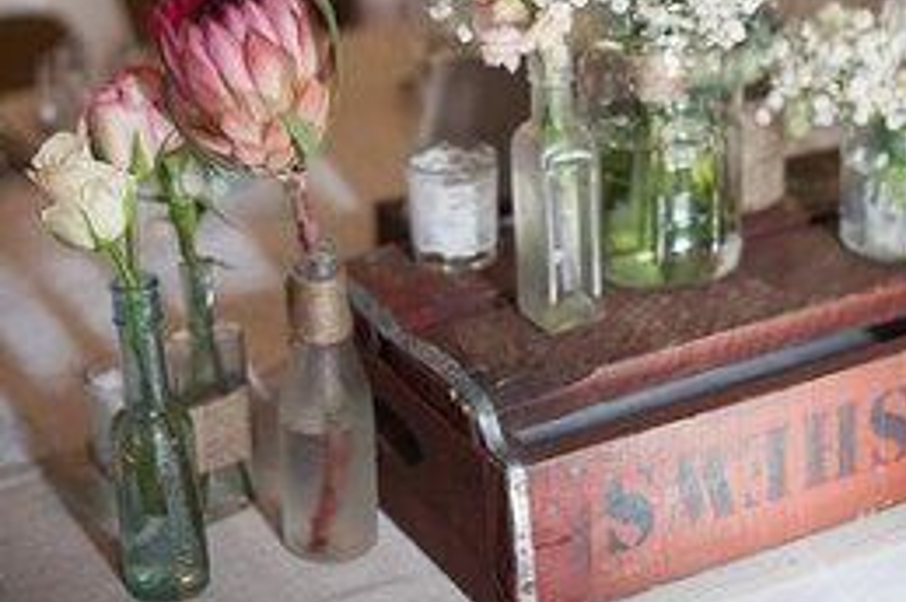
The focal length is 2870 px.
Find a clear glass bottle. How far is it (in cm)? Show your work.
Position in the image: (327, 421)
Edge pixels: (320, 243), (330, 561)
Apparent size = sqrt((330 - 320)^2 + (561 - 243)^2) = 318 px
Physical size: about 18.1 cm
Depth = focal length * physical size / apparent size = 2870 * 18.1 / 318 = 163.4 cm
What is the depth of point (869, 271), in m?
1.73
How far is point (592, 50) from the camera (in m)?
1.68
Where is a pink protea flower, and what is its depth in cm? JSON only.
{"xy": [246, 68], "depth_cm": 150.4}
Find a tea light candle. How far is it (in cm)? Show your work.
Position in the image: (456, 204)
Edge pixels: (449, 145), (456, 271)
Apparent size = sqrt((456 - 449)^2 + (271 - 145)^2) = 126 px
Physical size: about 7.6 cm
Depth = focal length * physical size / apparent size = 2870 * 7.6 / 126 = 173.1 cm
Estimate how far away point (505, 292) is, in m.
1.71
